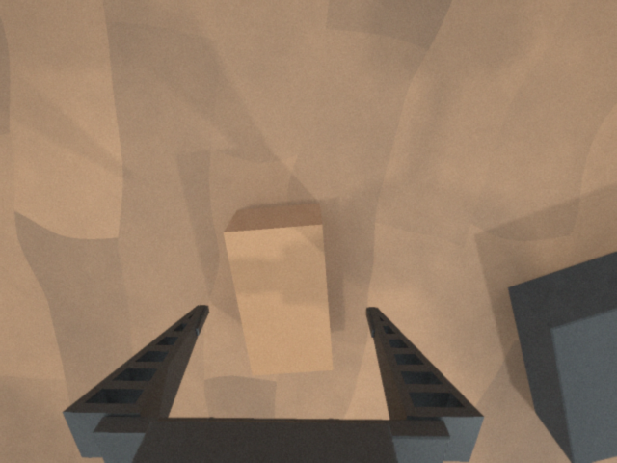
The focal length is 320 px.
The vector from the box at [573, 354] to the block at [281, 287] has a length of 176 mm.
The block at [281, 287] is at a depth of 183 mm.
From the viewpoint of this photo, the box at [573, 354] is 191 mm away.
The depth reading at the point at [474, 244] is 212 mm.
